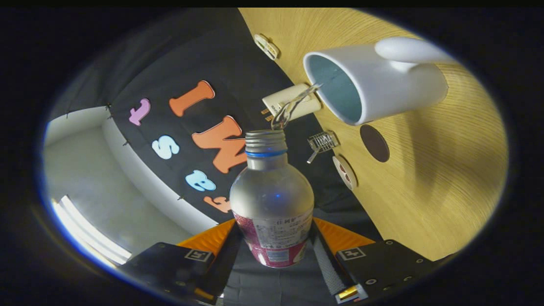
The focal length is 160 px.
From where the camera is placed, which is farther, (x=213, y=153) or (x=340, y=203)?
(x=340, y=203)

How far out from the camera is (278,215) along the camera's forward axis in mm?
93

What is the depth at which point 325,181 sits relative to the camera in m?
1.22

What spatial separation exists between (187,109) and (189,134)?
17.0 cm

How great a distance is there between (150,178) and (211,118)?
847 mm

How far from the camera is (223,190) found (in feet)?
3.70

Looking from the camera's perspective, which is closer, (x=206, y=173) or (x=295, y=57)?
(x=295, y=57)

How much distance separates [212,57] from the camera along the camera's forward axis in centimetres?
61.2

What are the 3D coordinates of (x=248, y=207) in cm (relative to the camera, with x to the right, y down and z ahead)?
(-1.5, 3.9, 9.5)

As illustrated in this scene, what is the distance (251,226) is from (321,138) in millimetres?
609

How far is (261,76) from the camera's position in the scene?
709 mm

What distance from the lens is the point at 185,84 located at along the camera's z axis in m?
0.67

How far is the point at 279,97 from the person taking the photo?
0.48 metres

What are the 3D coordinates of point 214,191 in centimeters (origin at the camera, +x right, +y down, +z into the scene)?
(-43.3, 32.9, 112.2)

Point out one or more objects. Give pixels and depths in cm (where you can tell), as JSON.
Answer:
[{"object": "dark round coaster", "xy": [375, 143]}, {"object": "bottle", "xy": [272, 201], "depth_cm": 9.4}, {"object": "cup", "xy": [374, 87]}, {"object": "wooden table", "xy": [422, 191]}]

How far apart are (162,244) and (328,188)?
53.20 inches

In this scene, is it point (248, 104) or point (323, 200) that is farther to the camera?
point (323, 200)

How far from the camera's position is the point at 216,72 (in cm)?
66.4
